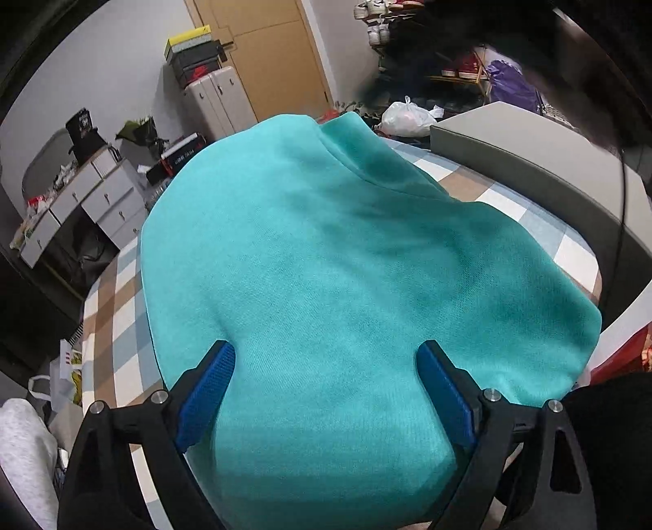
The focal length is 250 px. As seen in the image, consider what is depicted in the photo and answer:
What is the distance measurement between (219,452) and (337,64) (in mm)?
2232

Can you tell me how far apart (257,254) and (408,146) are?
14.55 inches

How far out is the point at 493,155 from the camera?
0.267m

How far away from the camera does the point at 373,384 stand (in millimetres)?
103

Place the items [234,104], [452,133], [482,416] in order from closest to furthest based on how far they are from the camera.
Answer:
[482,416] → [452,133] → [234,104]

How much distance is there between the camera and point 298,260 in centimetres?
14.6

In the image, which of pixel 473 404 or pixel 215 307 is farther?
pixel 215 307

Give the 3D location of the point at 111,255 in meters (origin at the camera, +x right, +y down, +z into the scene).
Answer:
(-1.285, -0.145, 1.099)

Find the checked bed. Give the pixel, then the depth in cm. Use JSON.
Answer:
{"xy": [110, 310], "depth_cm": 32.1}

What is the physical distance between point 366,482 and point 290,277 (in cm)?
10.9

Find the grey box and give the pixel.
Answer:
[530, 155]

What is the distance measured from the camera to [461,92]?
903 mm

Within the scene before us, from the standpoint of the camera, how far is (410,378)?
0.103 m

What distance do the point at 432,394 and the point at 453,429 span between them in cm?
2.1

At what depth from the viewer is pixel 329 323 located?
12.2 cm

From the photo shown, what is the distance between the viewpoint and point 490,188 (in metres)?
0.273

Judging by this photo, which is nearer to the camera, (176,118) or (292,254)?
(292,254)

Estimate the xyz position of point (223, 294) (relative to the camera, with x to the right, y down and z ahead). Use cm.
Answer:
(-5.9, 0.8, 13.6)

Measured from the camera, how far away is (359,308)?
128 mm
